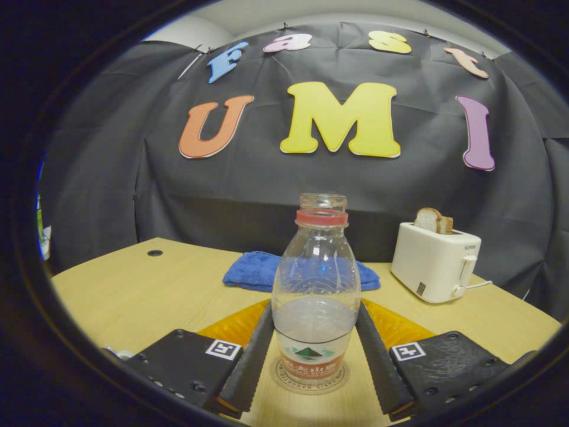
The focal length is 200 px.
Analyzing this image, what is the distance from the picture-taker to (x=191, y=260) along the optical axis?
52.0 centimetres

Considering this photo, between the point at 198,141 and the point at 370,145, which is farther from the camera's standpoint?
the point at 198,141

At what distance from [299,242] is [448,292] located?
381 millimetres

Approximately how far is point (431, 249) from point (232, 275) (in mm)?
431

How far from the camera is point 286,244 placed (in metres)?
0.58

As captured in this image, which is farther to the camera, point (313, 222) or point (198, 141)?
point (198, 141)

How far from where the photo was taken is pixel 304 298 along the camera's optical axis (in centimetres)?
10.1

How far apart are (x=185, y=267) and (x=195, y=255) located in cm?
10.5

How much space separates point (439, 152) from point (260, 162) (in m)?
0.56

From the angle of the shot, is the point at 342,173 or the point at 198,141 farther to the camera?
the point at 198,141

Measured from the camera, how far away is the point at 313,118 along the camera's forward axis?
0.53 metres

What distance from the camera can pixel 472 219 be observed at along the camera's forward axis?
1.253ft

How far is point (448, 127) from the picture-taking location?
1.165 feet

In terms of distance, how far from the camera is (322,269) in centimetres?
10.2

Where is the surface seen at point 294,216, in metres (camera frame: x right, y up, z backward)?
(0.028, -0.009, -0.556)

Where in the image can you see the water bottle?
(316, 296)

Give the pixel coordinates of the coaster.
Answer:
(309, 388)

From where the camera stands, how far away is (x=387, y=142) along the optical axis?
1.490 feet

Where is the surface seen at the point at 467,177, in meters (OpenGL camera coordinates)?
(0.540, 0.135, -0.360)
